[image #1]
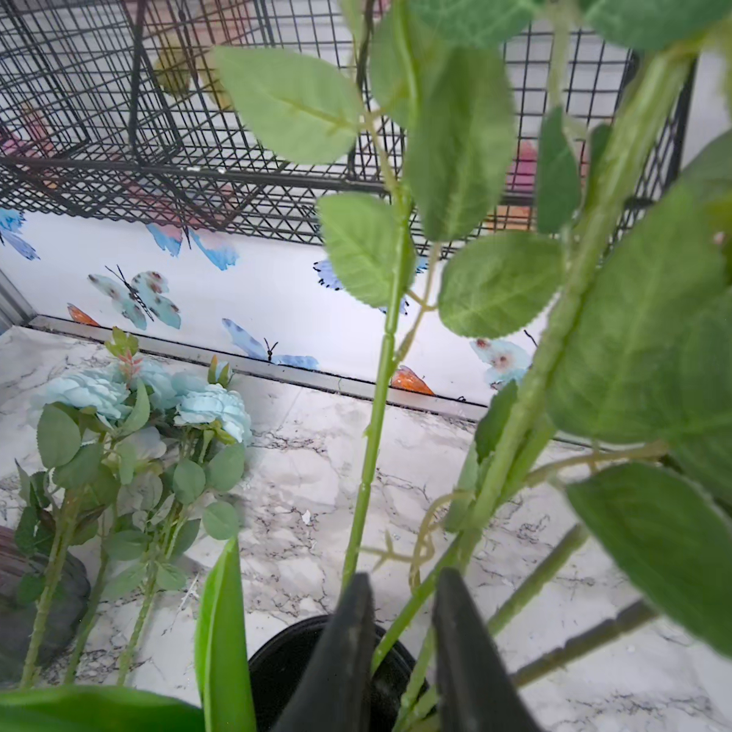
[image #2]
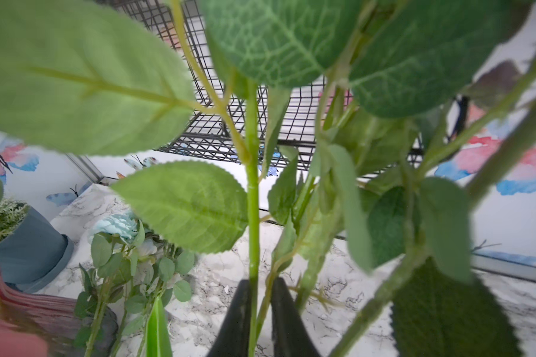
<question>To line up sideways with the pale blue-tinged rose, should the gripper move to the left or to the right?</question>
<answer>left</answer>
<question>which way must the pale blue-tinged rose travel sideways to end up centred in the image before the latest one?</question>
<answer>right</answer>
